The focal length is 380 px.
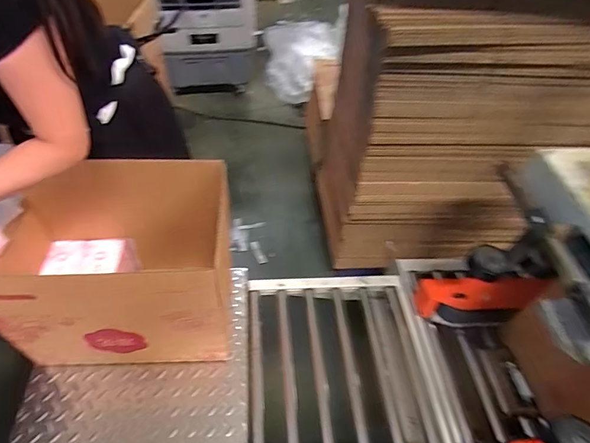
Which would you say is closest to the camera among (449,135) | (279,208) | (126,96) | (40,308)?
(40,308)

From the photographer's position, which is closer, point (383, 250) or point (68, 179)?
point (68, 179)

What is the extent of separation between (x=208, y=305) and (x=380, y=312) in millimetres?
597

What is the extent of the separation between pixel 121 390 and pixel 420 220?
1027 millimetres

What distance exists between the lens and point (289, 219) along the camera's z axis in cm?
186.7

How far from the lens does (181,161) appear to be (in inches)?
30.06

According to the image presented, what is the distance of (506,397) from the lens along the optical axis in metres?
0.89

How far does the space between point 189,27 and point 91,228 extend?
1466 millimetres

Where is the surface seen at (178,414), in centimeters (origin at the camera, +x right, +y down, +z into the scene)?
(-25.3, 41.8, 81.1)

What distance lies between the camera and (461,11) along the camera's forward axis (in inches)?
31.34

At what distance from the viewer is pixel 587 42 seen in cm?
85.9

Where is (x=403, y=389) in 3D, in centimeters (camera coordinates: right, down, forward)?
(27.4, 42.9, 100.1)

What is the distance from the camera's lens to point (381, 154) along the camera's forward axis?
3.620 feet

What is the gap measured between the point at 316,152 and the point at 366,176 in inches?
28.44

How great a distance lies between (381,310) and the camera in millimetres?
1121

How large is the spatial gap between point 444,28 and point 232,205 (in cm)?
133.2

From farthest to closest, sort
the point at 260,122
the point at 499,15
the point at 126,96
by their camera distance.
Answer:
the point at 260,122 → the point at 499,15 → the point at 126,96

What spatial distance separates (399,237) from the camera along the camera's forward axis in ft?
4.58

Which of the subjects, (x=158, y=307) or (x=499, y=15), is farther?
(x=499, y=15)

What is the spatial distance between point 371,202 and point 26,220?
3.077 ft

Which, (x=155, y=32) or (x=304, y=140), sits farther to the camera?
(x=304, y=140)

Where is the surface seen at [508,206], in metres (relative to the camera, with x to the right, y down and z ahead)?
(0.674, -0.046, 1.281)

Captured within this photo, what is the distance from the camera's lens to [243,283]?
104.6 centimetres
